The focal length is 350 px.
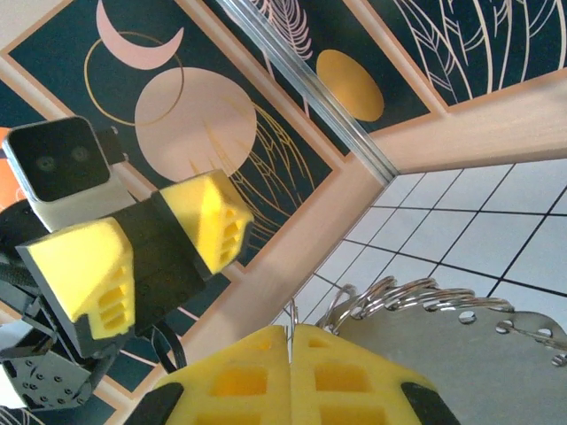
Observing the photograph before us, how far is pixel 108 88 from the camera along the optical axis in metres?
0.69

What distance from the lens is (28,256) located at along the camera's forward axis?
0.13 meters

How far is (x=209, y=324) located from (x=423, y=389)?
2.477ft

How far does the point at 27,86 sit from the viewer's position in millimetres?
649

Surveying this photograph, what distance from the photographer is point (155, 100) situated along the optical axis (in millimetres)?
717

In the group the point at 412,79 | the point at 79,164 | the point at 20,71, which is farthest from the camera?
the point at 20,71

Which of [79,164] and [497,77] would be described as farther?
[497,77]

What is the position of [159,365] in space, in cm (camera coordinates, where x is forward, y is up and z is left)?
(73.9, -31.7, 26.2)

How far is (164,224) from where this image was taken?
0.21 m

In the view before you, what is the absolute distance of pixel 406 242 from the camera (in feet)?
1.94

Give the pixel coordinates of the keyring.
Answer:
(387, 293)

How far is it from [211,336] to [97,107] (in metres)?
0.53

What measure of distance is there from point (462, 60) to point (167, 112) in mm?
546

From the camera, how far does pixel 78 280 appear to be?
12.7 cm

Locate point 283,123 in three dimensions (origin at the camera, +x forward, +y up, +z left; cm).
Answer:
(79.5, 21.1, -0.2)

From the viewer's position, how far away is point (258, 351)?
7.6 cm

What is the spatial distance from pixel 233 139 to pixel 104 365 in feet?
1.88

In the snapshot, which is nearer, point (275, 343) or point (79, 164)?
point (275, 343)
